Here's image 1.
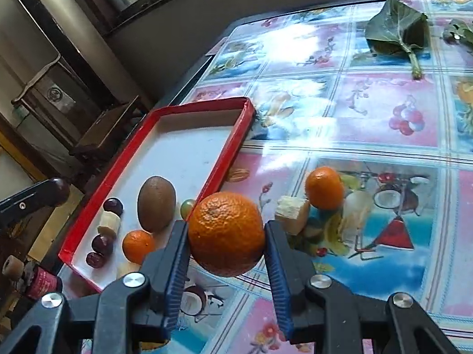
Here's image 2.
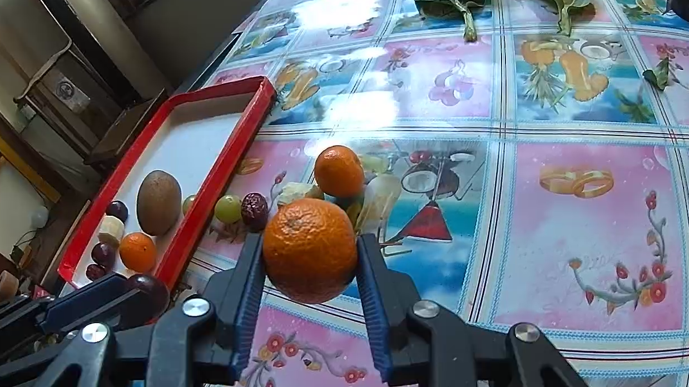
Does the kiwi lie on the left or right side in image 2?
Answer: left
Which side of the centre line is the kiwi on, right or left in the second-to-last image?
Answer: left
